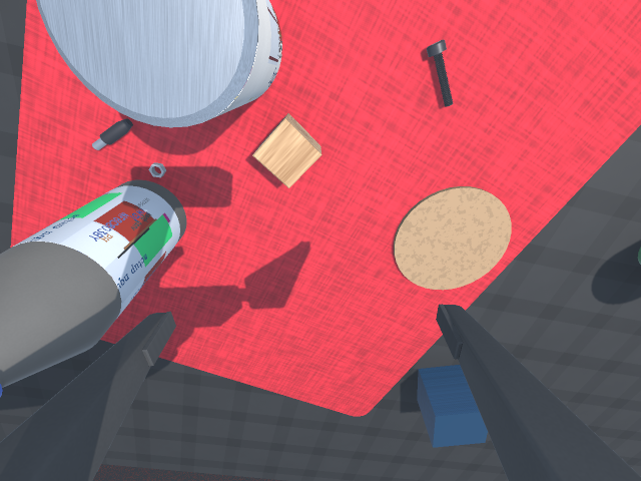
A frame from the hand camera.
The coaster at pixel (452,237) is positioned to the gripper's right.
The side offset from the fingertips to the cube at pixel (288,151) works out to 15 mm left.
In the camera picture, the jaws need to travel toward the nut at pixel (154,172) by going up.
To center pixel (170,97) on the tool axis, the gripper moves 50 mm left and 71 mm up.
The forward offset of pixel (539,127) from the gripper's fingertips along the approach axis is 155 mm.
